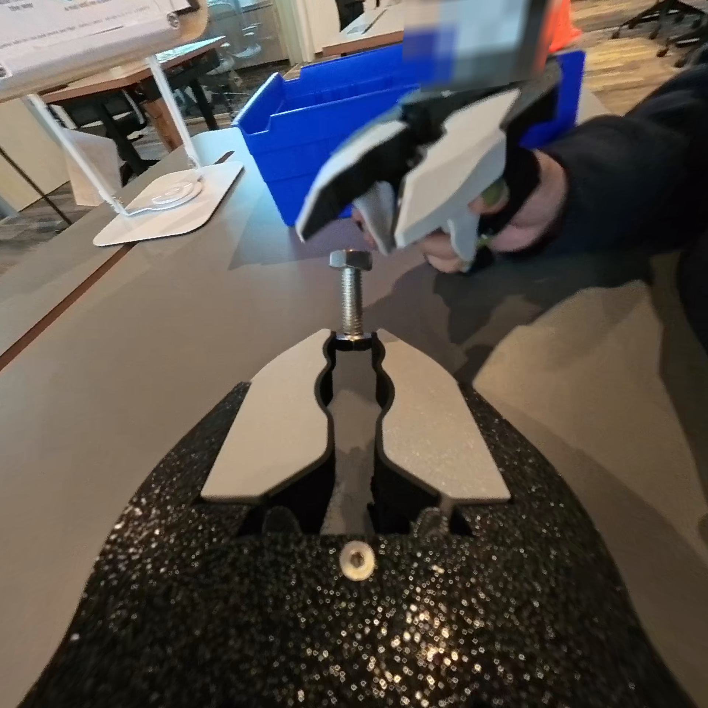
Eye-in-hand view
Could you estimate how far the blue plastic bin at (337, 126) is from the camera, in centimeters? It's 25.7 centimeters away.
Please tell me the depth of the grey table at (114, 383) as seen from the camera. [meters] I'd say 0.235 meters.
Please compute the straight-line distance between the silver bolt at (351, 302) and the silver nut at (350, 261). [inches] Straight line: 0.7 inches.
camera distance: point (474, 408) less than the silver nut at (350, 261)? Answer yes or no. Yes.
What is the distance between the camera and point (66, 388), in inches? Point (66, 388) sits about 9.4 inches away.
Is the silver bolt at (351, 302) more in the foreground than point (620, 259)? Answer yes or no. Yes.
